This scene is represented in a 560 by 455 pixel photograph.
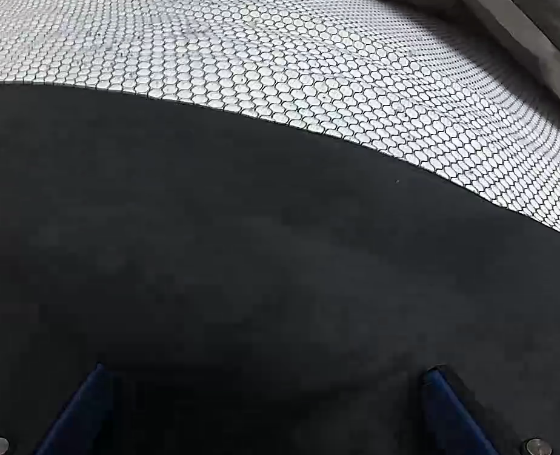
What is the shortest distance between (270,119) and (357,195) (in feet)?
0.199

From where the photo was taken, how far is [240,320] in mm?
121

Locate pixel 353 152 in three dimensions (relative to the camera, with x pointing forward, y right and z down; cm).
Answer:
(18.3, 3.7, -3.8)

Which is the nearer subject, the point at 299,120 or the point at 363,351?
the point at 363,351

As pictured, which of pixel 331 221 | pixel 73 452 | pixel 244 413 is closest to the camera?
pixel 73 452

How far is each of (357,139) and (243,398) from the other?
14.1cm

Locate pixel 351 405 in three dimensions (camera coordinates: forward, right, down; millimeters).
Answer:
(111, 24, 57)

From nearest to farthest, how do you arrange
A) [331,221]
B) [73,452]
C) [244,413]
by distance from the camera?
[73,452] → [244,413] → [331,221]

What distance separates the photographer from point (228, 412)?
103 millimetres

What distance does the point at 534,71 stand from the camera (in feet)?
1.193

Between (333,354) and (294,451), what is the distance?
0.116 ft

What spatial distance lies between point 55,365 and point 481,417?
0.128 m

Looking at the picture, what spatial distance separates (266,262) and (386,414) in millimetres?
69

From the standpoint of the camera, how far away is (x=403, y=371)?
0.393ft

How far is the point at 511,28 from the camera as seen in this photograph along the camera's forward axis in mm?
339

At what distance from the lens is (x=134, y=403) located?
0.098m

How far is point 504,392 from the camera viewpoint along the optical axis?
4.67 inches

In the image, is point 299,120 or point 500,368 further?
point 299,120

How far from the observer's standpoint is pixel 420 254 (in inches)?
5.93

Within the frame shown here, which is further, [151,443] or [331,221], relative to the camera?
[331,221]

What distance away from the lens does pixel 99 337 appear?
0.348 feet

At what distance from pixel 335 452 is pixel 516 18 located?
470 millimetres

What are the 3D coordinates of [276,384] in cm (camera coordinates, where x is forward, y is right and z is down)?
(11.1, -0.1, 4.9)
